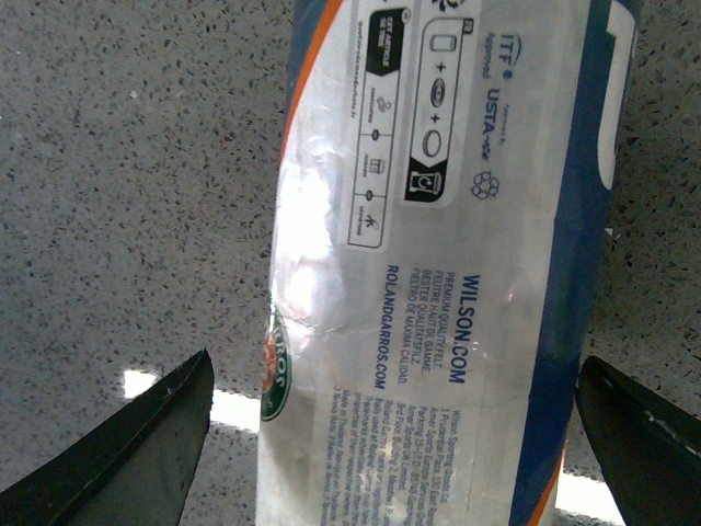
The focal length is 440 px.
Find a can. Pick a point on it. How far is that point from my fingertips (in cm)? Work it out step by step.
Where the fingertips would meet: at (385, 366), depth ~ 10.0 cm
Can: at (438, 264), depth ~ 7.5 cm
Forward = object depth - fingertip depth = 7.5 - 10.0 = -2.5 cm
Right of the fingertips ~ 0.7 cm
Down from the fingertips ~ -2.3 cm
Distance = sqrt(forward**2 + right**2 + down**2) = sqrt((-2.5)**2 + 0.7**2 + (-2.3)**2) = 3.5 cm
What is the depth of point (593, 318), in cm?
13.4
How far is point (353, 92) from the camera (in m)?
0.07
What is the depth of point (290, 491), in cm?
9.0
